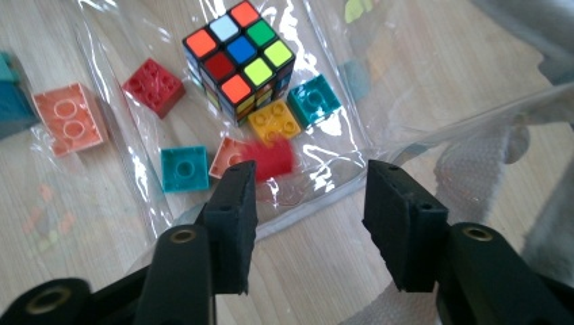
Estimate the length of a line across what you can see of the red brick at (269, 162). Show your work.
True size ≈ 2.6 cm
Endpoints: (264, 144), (273, 176)
Size in the image = √((273 − 264)² + (176 − 144)²) = 33 px
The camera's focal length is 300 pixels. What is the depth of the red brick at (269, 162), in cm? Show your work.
Distance = focal length × true size / size in the image = 300 × 2.6 / 33 = 23.6 cm
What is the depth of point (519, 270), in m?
0.055
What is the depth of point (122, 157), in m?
0.226
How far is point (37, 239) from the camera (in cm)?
20.9
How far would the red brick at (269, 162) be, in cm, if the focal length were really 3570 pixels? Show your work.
Distance = focal length × true size / size in the image = 3570 × 2.6 / 33 = 281.3 cm
